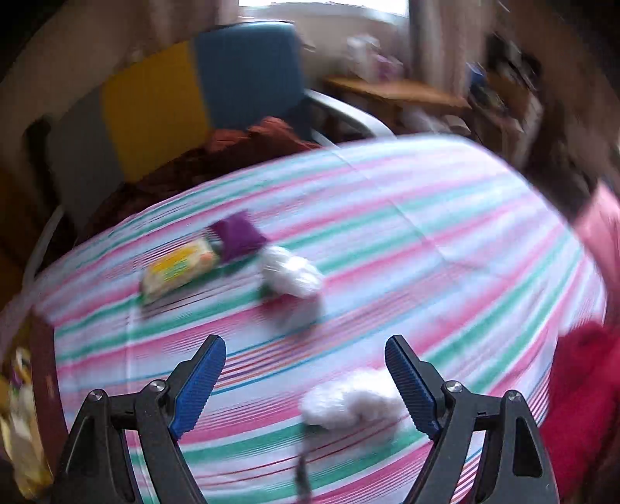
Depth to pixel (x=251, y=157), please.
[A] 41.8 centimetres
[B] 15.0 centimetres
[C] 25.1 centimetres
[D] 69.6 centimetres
[A]
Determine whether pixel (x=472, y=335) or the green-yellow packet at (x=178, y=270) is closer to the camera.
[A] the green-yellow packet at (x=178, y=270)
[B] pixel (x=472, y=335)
[B]
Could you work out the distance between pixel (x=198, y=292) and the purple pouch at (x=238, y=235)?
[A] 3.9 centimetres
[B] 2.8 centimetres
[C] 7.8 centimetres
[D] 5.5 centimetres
[C]
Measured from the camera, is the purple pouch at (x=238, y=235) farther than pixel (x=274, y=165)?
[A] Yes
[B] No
[B]
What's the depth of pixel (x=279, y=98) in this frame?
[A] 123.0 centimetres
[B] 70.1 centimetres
[B]
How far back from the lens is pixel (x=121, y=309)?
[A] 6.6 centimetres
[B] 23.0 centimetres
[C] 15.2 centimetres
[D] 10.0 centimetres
[B]
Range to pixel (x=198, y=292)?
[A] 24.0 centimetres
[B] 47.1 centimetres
[A]
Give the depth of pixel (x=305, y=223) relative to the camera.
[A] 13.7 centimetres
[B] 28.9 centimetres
[B]
